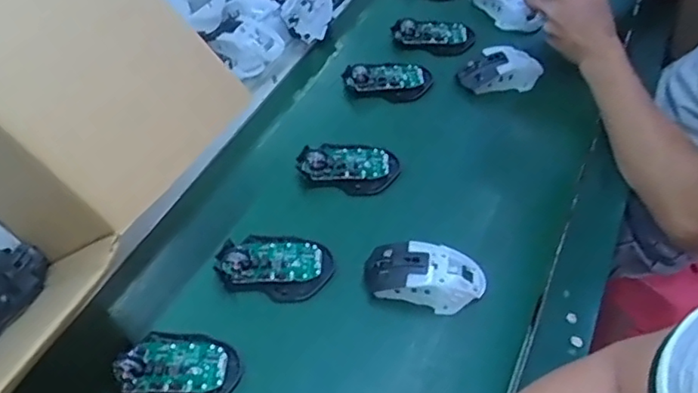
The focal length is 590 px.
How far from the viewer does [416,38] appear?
81.8 cm

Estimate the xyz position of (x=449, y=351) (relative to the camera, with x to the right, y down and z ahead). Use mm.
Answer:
(94, 145, 549)

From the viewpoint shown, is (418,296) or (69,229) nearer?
(69,229)

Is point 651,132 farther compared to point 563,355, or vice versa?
point 651,132

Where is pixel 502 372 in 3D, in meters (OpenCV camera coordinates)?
(0.145, 0.166, 0.554)

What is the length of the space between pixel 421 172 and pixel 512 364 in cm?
32.2

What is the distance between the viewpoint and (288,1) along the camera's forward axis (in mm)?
844

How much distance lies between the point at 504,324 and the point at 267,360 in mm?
242

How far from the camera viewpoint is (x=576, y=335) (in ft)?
1.795

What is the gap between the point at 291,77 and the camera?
2.873ft

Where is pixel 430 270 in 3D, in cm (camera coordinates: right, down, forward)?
(7.7, 7.0, 55.9)

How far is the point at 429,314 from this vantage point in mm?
570

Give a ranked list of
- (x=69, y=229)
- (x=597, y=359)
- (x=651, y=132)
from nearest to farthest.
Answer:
(x=597, y=359) → (x=69, y=229) → (x=651, y=132)

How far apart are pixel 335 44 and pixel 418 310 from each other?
45.2 centimetres

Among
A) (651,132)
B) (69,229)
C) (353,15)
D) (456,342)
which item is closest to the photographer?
(69,229)

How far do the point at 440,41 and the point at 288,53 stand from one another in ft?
0.687

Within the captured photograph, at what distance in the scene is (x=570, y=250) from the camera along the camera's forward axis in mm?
602

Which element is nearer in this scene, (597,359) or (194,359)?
(597,359)

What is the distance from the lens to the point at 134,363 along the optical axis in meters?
0.523

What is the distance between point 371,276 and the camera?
0.574 m

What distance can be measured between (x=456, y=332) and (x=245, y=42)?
44.2cm

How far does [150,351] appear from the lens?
0.540 m

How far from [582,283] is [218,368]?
356 millimetres
